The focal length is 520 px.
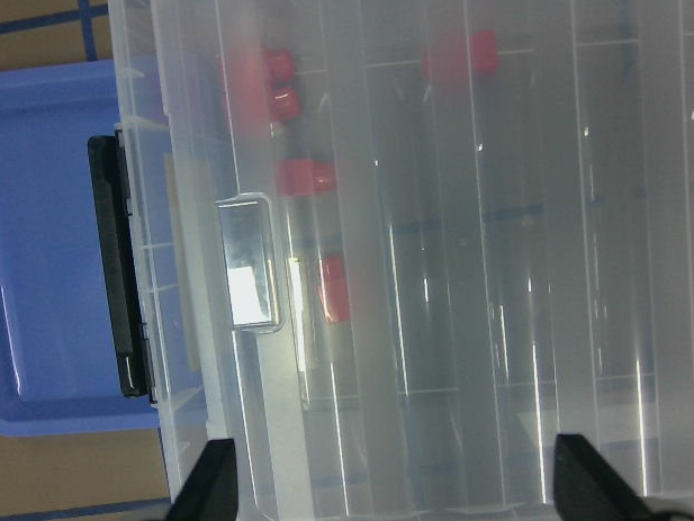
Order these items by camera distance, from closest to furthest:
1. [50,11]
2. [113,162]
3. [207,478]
[207,478] < [113,162] < [50,11]

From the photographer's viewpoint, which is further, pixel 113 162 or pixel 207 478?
pixel 113 162

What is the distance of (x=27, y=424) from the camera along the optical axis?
1.628 ft

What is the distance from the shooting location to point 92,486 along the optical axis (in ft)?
1.72

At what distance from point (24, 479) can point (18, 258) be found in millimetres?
226

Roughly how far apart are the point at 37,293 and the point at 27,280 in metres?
0.01

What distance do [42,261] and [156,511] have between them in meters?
0.27

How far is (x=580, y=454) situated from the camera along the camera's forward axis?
131 mm

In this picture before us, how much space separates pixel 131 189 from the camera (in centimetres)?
32.3

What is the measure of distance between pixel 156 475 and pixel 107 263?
0.27 meters

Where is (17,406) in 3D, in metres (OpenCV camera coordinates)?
(-0.321, 0.142, 0.509)

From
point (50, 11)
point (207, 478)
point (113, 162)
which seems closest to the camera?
point (207, 478)

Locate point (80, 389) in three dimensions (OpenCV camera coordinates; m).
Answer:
(-0.261, 0.127, 0.513)

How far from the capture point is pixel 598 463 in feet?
0.41

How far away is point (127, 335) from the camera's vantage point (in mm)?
353

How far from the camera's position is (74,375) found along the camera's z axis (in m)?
0.51

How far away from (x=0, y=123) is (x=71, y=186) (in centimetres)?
8.8

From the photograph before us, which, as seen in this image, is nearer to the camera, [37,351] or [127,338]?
[127,338]

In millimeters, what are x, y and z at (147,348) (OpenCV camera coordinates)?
(-128, 56, 336)

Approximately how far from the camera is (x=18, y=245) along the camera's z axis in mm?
502

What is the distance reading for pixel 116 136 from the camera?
32.8 cm

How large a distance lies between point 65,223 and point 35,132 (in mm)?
89
